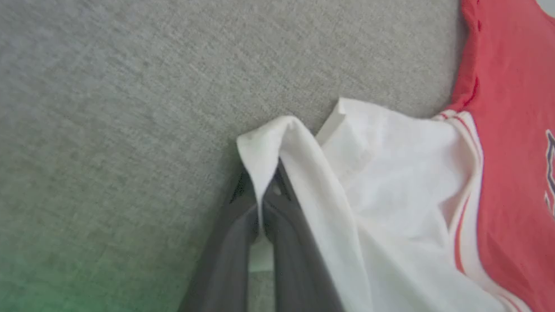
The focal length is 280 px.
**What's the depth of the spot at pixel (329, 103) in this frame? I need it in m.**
0.111

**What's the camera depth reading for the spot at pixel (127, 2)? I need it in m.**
0.078

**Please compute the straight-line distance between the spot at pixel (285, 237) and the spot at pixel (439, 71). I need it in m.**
0.125

